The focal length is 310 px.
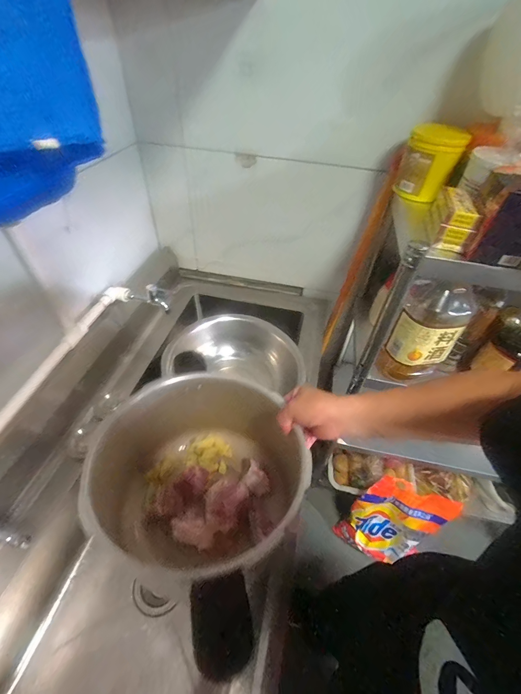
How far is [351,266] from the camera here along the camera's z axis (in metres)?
1.00

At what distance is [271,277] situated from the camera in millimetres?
1159

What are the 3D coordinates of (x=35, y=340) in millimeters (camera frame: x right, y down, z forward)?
(-503, -15, 691)

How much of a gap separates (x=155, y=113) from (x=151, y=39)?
147 millimetres

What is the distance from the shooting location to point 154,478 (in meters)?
0.57

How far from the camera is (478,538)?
129.2cm

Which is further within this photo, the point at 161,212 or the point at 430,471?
the point at 430,471

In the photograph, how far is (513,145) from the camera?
1.817 ft

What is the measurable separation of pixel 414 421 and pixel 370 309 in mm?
714

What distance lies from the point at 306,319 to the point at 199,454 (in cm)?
64.0

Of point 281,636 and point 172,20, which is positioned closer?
point 281,636

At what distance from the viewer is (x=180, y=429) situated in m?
0.60

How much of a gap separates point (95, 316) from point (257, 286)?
0.57 meters

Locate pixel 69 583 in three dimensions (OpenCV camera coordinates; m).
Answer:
(-0.424, 0.526, 0.687)

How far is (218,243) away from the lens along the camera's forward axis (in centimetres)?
109.8

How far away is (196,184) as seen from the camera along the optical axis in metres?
0.96

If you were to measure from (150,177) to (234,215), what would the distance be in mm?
283

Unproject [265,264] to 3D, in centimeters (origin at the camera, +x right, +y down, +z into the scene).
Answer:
(1.8, -29.8, 111.7)

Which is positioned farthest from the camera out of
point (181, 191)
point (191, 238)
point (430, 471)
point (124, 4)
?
point (430, 471)

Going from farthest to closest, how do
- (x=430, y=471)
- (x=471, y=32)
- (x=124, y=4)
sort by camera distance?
(x=430, y=471)
(x=124, y=4)
(x=471, y=32)

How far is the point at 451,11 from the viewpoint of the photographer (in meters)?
0.52

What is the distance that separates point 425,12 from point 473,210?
404mm

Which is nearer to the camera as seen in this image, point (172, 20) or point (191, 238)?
point (172, 20)
